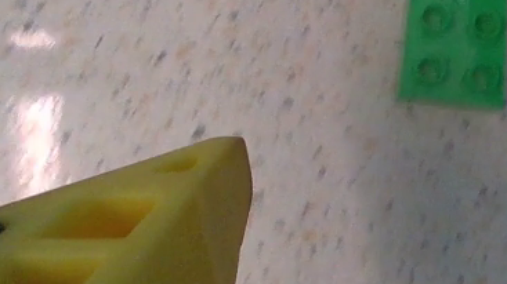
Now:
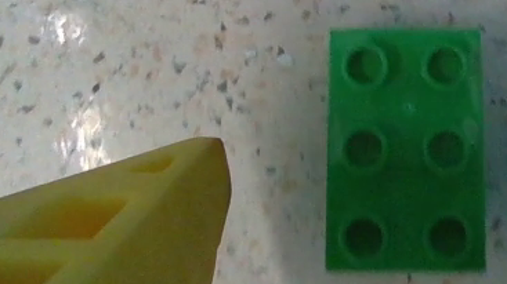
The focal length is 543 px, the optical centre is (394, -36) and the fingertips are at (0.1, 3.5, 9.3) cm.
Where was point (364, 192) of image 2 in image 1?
[432, 42]
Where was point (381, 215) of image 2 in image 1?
[442, 58]
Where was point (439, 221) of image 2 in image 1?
[478, 66]
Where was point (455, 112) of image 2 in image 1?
[493, 3]
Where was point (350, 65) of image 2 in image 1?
out of view
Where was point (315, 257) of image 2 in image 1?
[380, 108]
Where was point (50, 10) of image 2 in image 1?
out of view
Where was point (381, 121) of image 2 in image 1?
[446, 2]
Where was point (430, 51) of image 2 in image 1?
out of view
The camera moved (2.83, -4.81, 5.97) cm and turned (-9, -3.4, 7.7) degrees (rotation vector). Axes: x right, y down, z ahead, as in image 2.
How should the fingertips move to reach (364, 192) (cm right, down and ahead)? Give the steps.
Same point in image 1: (432, 42)
Lens distortion: small
With the camera's turn undone = (432, 42) rotated by (9, 3.4, -7.7) degrees = (468, -51)
Disparity in y = -51 - 192 = -243 px
Pixels from centre = -51 - (-36) = -15 px
Depth = (focal length × move down - pixels from centre × move ahead) / disparity = (543 × (-4.81) - (-15) × 5.97) / (-243) = (-2611.83 - (-89.55)) / (-243) = -2522.28 / (-243) = 10.4 cm
Right of the camera = (x - centre x) × depth / focal length = (364 - 394) × 10.4 / 543 = -0.6 cm
Down from the camera = (y - centre y) × depth / focal length = (192 - (-36)) × 10.4 / 543 = 4.4 cm
Offset = (right, down, depth) - fingertips = (-0.6, 4.4, 10.4) - (0.1, 3.5, 9.3) = (-0.7, 0.9, 1.1) cm
Would the fingertips close on that exact spot? maybe
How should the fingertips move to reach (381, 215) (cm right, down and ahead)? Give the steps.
Same point in image 1: (442, 58)
Lens distortion: small
With the camera's turn undone = (442, 58) rotated by (9, 3.4, -7.7) degrees = (480, -37)
Disparity in y = -37 - 215 = -252 px
Pixels from centre = -37 - (-36) = -1 px
Depth = (focal length × move down - pixels from centre × move ahead) / disparity = (543 × (-4.81) - (-1) × 5.97) / (-252) = (-2611.83 - (-5.97)) / (-252) = -2605.86 / (-252) = 10.3 cm
Right of the camera = (x - centre x) × depth / focal length = (381 - 394) × 10.3 / 543 = -0.2 cm
Down from the camera = (y - centre y) × depth / focal length = (215 - (-36)) × 10.3 / 543 = 4.8 cm
Offset = (right, down, depth) - fingertips = (-0.2, 4.8, 10.3) - (0.1, 3.5, 9.3) = (-0.3, 1.3, 1.0) cm
Would the fingertips close on that exact spot? maybe
